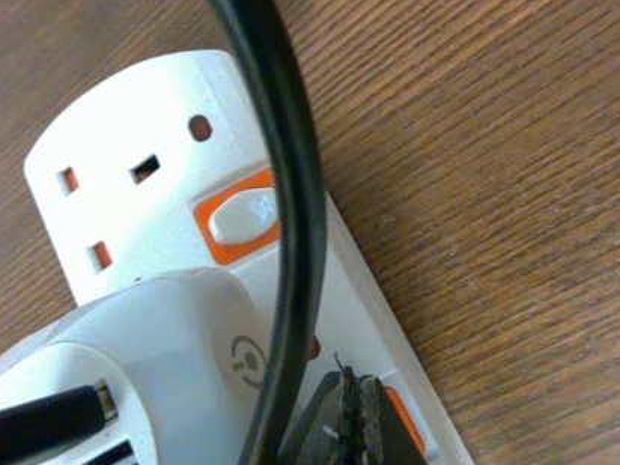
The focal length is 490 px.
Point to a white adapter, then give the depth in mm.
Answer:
[125, 379], 77 mm

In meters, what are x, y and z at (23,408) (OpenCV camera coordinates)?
(-0.038, 0.023, 0.069)

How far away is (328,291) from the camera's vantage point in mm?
104

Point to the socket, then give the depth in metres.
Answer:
[164, 176], 0.116 metres

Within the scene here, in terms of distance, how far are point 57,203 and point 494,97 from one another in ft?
0.366

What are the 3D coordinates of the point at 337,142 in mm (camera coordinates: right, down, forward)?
(8, -23, 126)

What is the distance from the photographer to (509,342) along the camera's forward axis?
108 millimetres

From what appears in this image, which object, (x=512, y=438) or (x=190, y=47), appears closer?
(x=512, y=438)

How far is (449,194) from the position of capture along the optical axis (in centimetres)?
11.4

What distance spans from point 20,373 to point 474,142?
0.101 metres

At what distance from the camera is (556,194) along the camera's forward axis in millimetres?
105

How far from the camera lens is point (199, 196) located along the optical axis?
112 mm

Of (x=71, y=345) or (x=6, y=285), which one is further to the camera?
(x=6, y=285)

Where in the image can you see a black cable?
[280,176]

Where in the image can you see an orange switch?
(404, 416)

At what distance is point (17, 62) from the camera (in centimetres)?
17.5

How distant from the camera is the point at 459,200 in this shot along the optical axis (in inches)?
4.46

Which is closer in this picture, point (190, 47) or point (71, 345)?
point (71, 345)

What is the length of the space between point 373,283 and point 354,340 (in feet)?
0.064

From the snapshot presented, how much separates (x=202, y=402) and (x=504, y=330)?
2.74 inches

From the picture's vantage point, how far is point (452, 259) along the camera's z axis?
114mm
